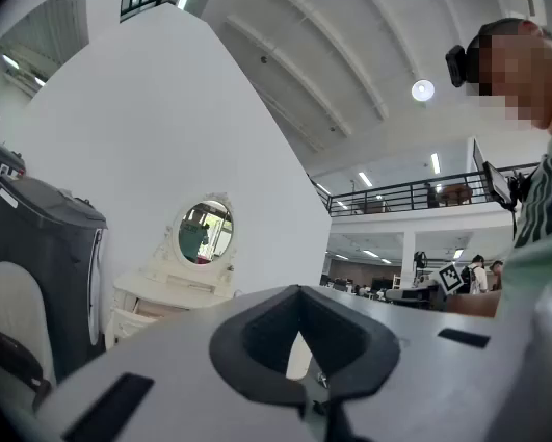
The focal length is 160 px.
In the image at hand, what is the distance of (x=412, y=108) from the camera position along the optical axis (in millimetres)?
3139

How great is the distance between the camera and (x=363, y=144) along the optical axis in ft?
14.96

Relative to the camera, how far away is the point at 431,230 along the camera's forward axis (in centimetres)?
229.4

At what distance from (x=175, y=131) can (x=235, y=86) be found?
0.96 m

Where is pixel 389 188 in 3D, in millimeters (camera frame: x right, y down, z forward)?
(3106, -863, 3596)

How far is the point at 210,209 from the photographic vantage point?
4.548 feet

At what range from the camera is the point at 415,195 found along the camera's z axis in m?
2.99

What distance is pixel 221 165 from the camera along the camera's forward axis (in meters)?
1.43

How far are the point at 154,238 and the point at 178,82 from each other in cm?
150.4

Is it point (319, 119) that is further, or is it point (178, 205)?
point (319, 119)

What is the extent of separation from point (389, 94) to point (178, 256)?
20.347ft

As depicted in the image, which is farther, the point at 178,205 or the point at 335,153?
the point at 335,153

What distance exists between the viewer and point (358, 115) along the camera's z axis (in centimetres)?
418.5

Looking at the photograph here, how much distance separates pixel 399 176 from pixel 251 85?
5713 mm

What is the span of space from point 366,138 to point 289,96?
304.9 centimetres

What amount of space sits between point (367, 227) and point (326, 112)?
12.823 feet

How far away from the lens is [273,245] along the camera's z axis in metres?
1.73

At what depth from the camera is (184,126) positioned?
1.22 meters

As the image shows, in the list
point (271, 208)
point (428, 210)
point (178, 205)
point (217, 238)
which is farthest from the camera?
point (428, 210)

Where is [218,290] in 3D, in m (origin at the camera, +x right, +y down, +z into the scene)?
(-0.481, 0.579, 1.247)

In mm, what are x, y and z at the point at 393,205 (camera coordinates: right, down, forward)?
(2941, -359, 3286)

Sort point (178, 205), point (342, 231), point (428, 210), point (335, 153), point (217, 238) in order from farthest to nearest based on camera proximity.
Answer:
point (335, 153)
point (342, 231)
point (428, 210)
point (217, 238)
point (178, 205)
